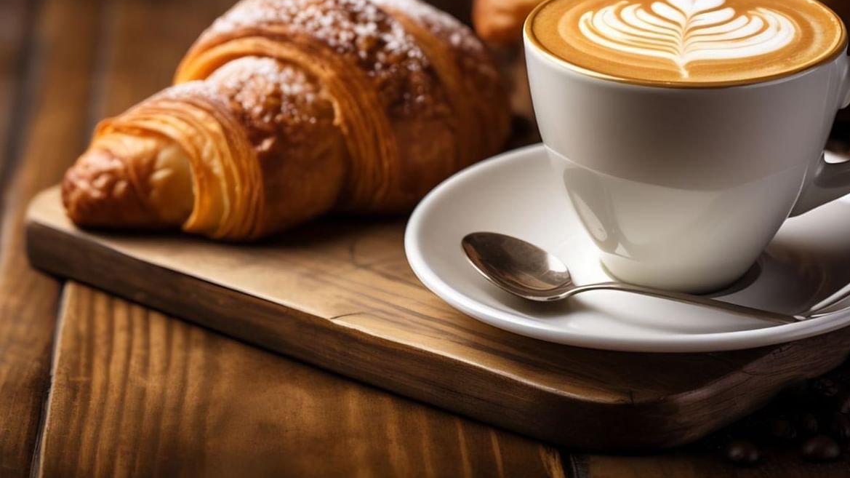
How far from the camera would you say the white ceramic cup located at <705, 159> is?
about 512 millimetres
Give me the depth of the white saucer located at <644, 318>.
about 526 millimetres
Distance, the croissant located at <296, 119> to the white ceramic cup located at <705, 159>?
about 145 millimetres
